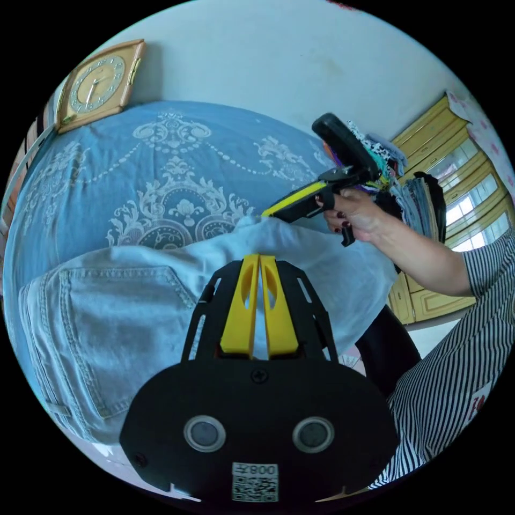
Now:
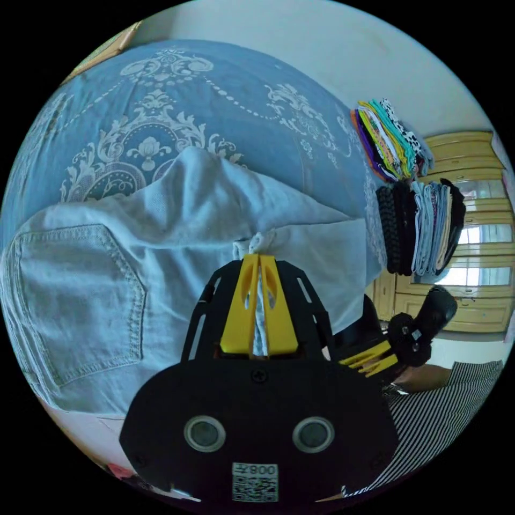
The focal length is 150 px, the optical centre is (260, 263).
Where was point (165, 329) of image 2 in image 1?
hidden
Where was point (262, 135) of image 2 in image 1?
[264, 189]
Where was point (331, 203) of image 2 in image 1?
[327, 229]
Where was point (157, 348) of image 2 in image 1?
hidden
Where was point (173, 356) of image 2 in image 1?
hidden
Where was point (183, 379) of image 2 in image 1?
on the gripper
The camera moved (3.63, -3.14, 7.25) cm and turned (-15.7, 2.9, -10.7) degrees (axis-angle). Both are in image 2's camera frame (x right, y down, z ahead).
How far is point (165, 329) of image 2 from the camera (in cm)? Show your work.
Same point in image 1: hidden, so can't triangulate
Estimated depth: about 15.6 cm
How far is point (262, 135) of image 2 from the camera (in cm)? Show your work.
Same point in image 1: (264, 189)
Lens distortion: too large to triangulate
Estimated depth: about 25.5 cm
